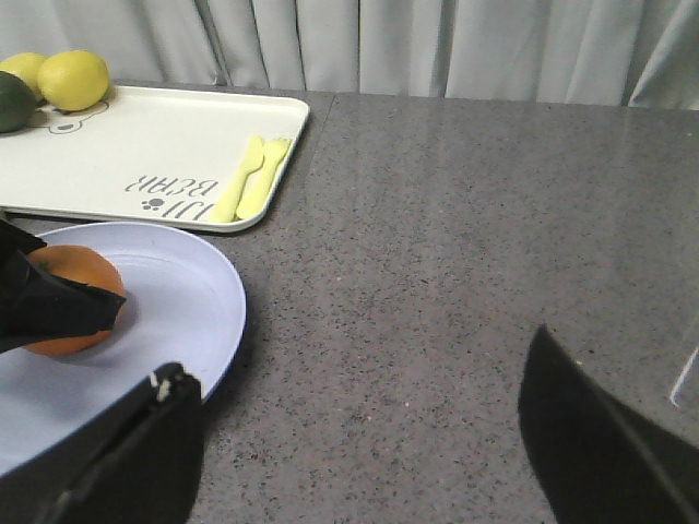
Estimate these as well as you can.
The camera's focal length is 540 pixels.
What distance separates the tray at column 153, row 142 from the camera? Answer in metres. 0.589 metres
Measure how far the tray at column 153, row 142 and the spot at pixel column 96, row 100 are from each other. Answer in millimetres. 122 millimetres
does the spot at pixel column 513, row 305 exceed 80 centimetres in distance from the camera nope
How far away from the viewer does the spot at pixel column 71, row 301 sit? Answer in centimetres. 29.1 centimetres
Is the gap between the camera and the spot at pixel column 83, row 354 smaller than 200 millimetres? nope
